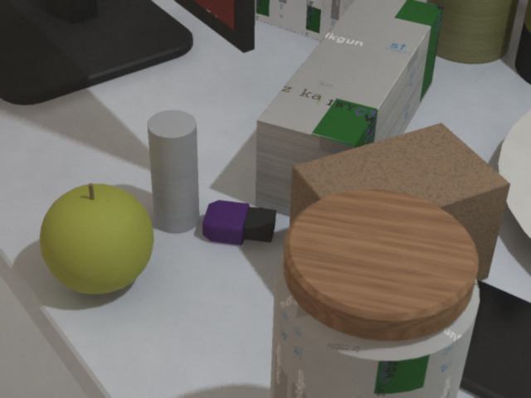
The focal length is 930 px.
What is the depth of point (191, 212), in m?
0.588
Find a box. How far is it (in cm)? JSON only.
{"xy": [348, 91], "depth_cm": 59.8}
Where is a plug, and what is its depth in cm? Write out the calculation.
Position in the image: (237, 223)
Opposite edges: (204, 219), (273, 228)
Size in pixels = sqrt((273 - 204)^2 + (228 - 219)^2) = 70 px
Actual size: about 4.4 cm
Depth = focal length * actual size / size in pixels = 930 * 4.4 / 70 = 58.5 cm
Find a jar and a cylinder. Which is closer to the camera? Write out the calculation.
Jar: at (373, 299), depth: about 34.4 cm
Cylinder: at (174, 170), depth: about 56.1 cm
Compare the depths: 34.4 < 56.1
Answer: jar
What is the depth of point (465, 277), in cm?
35.4
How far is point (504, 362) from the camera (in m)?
0.505
